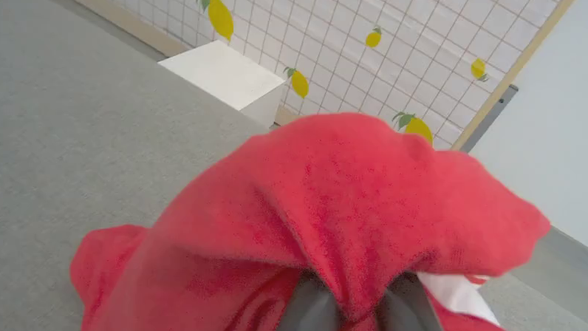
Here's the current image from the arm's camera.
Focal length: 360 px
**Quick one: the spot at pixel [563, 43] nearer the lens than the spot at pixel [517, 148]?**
yes

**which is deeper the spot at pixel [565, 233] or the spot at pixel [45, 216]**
I think the spot at pixel [565, 233].

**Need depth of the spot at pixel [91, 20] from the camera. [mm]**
I'd say 1159 mm.

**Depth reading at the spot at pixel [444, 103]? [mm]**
790 mm, roughly.

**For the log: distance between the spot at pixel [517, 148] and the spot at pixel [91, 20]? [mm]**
About 1274 mm.

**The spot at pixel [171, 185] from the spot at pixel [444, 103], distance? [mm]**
Roughly 647 mm in a straight line.

